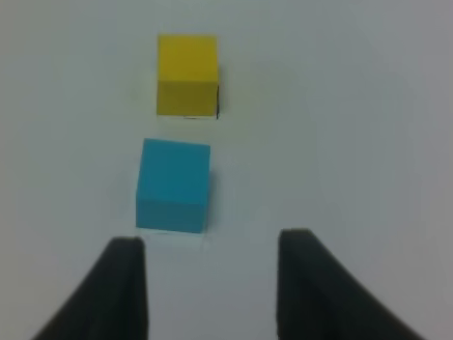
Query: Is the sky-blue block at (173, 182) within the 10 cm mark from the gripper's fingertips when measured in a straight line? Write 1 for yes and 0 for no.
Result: 0
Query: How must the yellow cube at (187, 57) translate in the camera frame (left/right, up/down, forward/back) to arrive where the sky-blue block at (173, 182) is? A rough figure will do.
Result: left 1 cm; down 8 cm; back 6 cm
